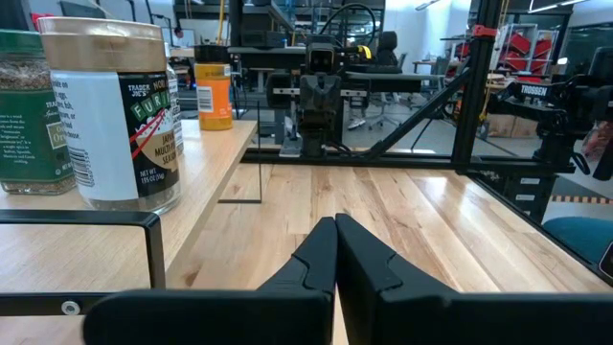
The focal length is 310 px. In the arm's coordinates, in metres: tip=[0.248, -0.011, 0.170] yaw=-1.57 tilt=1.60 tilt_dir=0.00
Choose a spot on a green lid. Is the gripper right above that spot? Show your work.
Green lid: at (17, 41)
Going straight down, the gripper lands: below the image
Offset right in the image ≈ -0.198 m
Offset up in the image ≈ 0.116 m
Image right, in the arm's axes = (cos(yaw), sin(yaw)) = (cos(-1.57), sin(-1.57)) = (0.001, -1.000)
Image up, in the arm's axes = (-sin(yaw), cos(yaw)) = (1.000, 0.001)
Move = offset right · image right + offset up · image up = -0.198 · (0.001, -1.000) + 0.116 · (1.000, 0.001) = (0.116, 0.198) m
Goal = tip + move = (0.248, -0.011) + (0.116, 0.198) = (0.364, 0.187) m
Length of the move = √(0.116² + 0.198²) = 0.229 m
Lined up (within 0.02 m)? 0.229 ≥ 0.02, so no
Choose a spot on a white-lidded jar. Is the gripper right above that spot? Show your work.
White-lidded jar: at (105, 53)
Going straight down, the gripper lands: below the image
Offset right in the image ≈ -0.119 m
Offset up in the image ≈ 0.078 m
Image right, in the arm's axes = (cos(yaw), sin(yaw)) = (cos(-1.57), sin(-1.57)) = (0.001, -1.000)
Image up, in the arm's axes = (-sin(yaw), cos(yaw)) = (1.000, 0.001)
Move = offset right · image right + offset up · image up = -0.119 · (0.001, -1.000) + 0.078 · (1.000, 0.001) = (0.078, 0.119) m
Goal = tip + move = (0.248, -0.011) + (0.078, 0.119) = (0.326, 0.108) m
Length of the move = √(0.078² + 0.119²) = 0.142 m
Lined up (within 0.02 m)? 0.142 ≥ 0.02, so no
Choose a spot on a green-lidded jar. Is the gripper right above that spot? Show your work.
Green-lidded jar: at (34, 159)
Going straight down, the gripper lands: below the image
Offset right in the image ≈ -0.197 m
Offset up in the image ≈ 0.104 m
Image right, in the arm's axes = (cos(yaw), sin(yaw)) = (cos(-1.57), sin(-1.57)) = (0.001, -1.000)
Image up, in the arm's axes = (-sin(yaw), cos(yaw)) = (1.000, 0.001)
Move = offset right · image right + offset up · image up = -0.197 · (0.001, -1.000) + 0.104 · (1.000, 0.001) = (0.104, 0.197) m
Goal = tip + move = (0.248, -0.011) + (0.104, 0.197) = (0.352, 0.186) m
Length of the move = √(0.104² + 0.197²) = 0.223 m
Lined up (within 0.02 m)? 0.223 ≥ 0.02, so no
